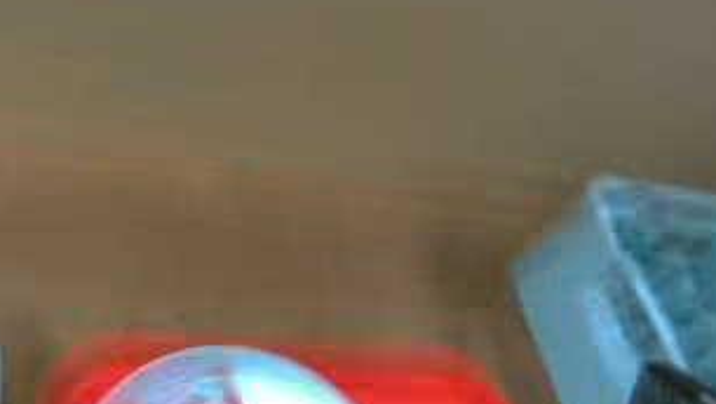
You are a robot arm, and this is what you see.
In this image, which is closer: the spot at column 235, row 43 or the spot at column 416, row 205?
The spot at column 235, row 43
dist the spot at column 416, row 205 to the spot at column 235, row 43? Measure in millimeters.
229 mm
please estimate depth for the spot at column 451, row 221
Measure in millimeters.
661 mm
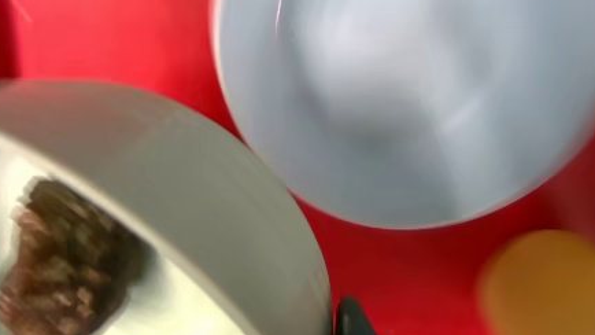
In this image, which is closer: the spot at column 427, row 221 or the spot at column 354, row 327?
The spot at column 354, row 327
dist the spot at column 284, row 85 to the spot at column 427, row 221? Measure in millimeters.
86 mm
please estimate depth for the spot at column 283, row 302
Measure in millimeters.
71 mm
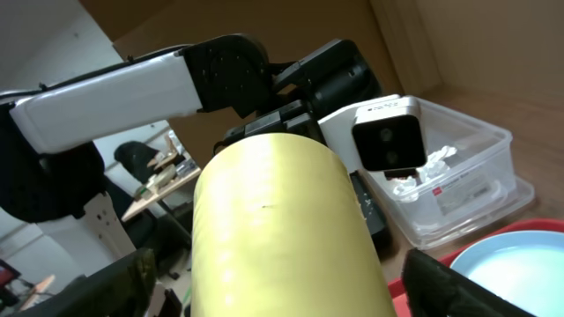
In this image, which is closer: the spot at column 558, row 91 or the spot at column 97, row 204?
The spot at column 97, row 204
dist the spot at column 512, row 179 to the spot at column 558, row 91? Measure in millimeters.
223 mm
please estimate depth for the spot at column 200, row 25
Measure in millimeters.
724 mm
